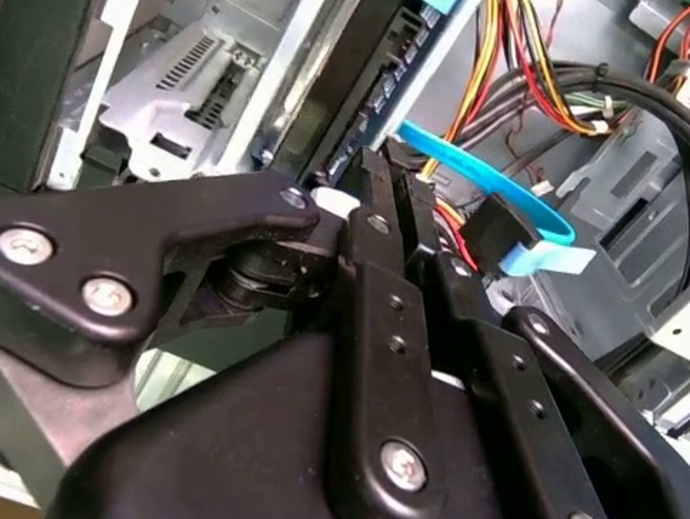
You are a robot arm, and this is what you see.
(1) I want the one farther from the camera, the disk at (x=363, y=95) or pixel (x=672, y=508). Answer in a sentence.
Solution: The disk at (x=363, y=95) is farther.
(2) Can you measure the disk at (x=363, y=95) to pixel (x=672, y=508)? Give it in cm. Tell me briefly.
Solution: Approximately 12.1 centimeters.
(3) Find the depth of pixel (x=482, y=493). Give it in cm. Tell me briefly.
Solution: 7.6 centimeters from the camera.
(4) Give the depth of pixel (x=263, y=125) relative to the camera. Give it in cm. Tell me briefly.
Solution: Estimated at 16.7 centimeters.
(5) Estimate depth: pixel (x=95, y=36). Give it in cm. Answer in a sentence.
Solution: That's 13.7 centimeters.
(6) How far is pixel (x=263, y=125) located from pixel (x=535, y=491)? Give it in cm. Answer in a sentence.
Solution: My estimate is 12.7 centimeters.
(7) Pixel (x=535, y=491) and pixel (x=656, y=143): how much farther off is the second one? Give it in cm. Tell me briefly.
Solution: 19.6 centimeters more distance.
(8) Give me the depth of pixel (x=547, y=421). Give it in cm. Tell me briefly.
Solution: Roughly 8.5 centimeters from the viewpoint.
